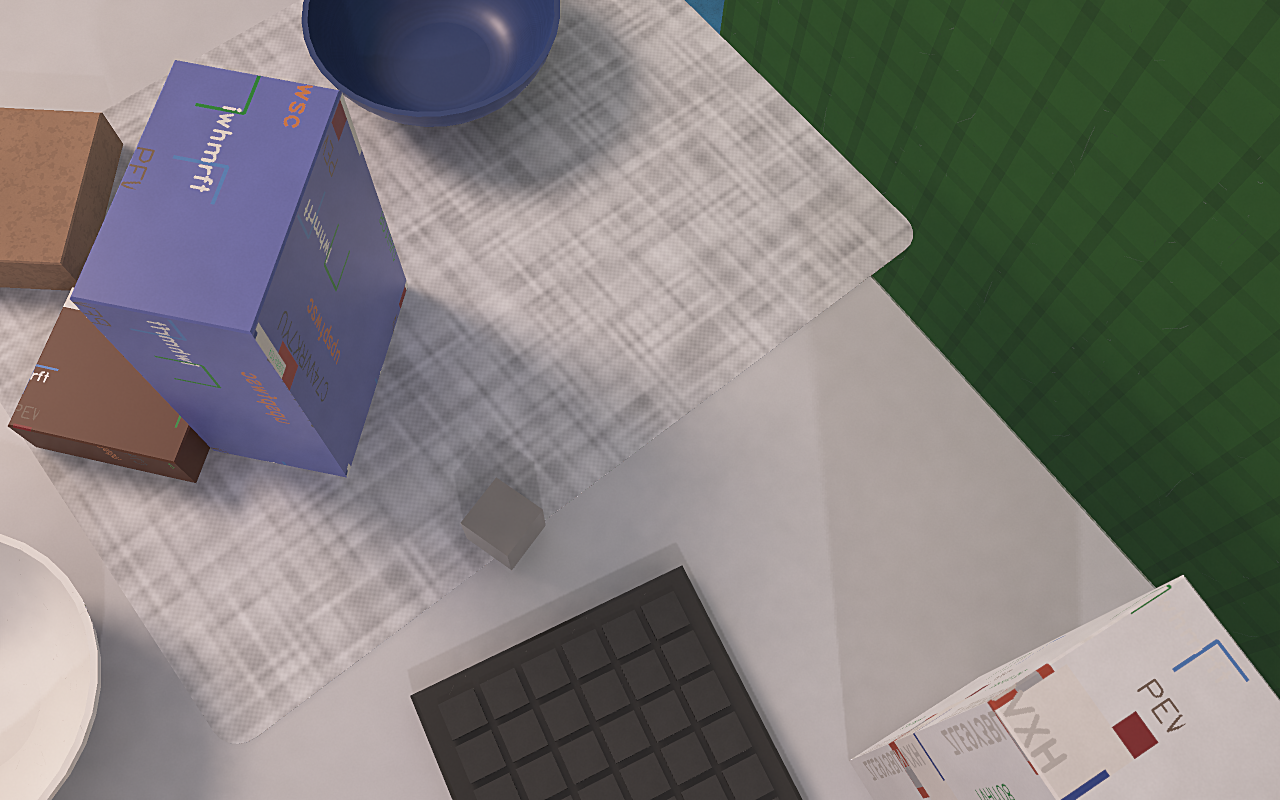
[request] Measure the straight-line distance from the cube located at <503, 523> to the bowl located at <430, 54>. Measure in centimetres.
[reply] 27.6 cm
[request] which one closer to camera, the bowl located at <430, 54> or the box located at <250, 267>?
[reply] the box
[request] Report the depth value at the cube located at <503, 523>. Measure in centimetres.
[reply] 49.8 cm
